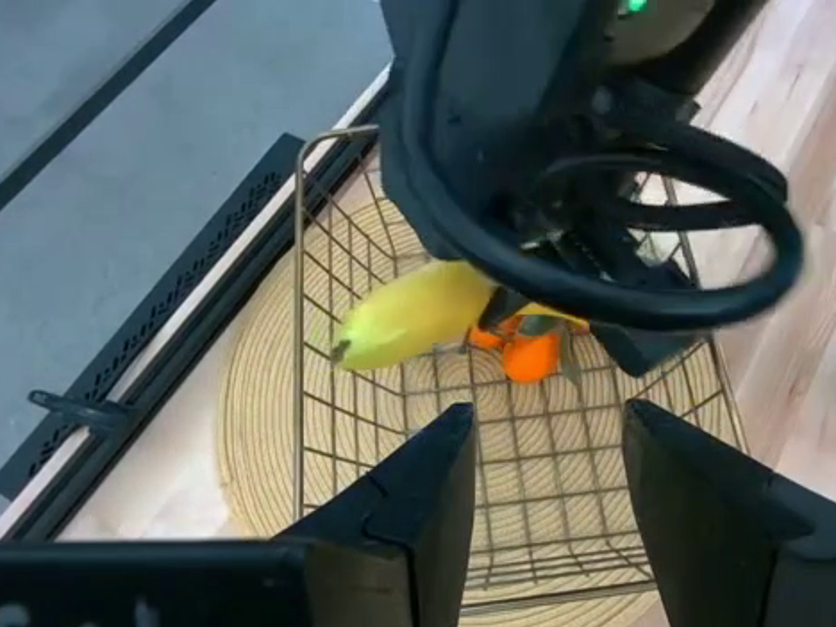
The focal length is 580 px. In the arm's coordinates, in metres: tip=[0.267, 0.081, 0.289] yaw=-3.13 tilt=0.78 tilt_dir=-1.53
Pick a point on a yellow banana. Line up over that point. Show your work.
Yellow banana: at (424, 306)
Spot straight below the gripper: (524, 543)
Gap right in the image ≈ -0.050 m
Gap up in the image ≈ 0.099 m
Image right, in the arm's axes = (cos(yaw), sin(yaw)) = (cos(-3.13), sin(-3.13)) = (-1.000, -0.012)
Image up, in the arm's axes = (-sin(yaw), cos(yaw)) = (0.012, -1.000)
Move = gap right * image right + gap up * image up = -0.050 * (-1.000, -0.012) + 0.099 * (0.012, -1.000) = (0.051, -0.098) m
Goal = tip + move = (0.267, 0.081) + (0.051, -0.098) = (0.318, -0.017) m
Distance to move = sqrt(0.051^2 + (-0.098)^2) = 0.110 m
Lined up to begin with (within 0.02 m)? 0.110 >= 0.02, so no
